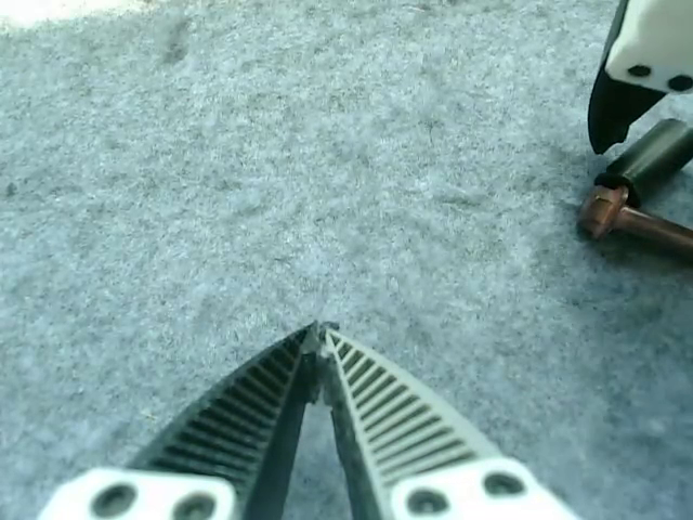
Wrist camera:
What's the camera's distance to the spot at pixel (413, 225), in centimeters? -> Roughly 18 centimeters from the viewpoint.
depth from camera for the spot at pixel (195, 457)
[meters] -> The depth is 0.08 meters.
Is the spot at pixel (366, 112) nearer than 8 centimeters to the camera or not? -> no
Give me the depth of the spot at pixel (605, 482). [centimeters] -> Roughly 15 centimeters.
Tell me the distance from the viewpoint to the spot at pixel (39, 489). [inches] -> 6 inches from the camera.
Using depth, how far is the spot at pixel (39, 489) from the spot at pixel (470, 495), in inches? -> approx 6 inches
